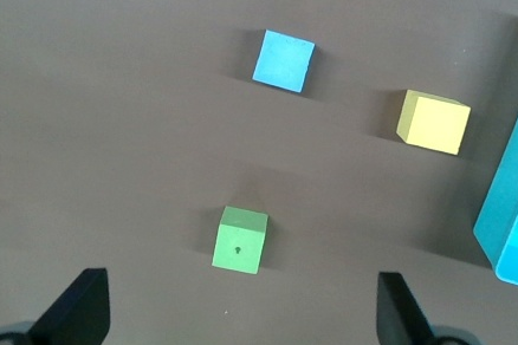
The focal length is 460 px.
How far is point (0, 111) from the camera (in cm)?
62.8
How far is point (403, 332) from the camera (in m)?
0.116
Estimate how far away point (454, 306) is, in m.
0.658
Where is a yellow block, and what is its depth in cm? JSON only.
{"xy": [433, 119], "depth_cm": 54.4}
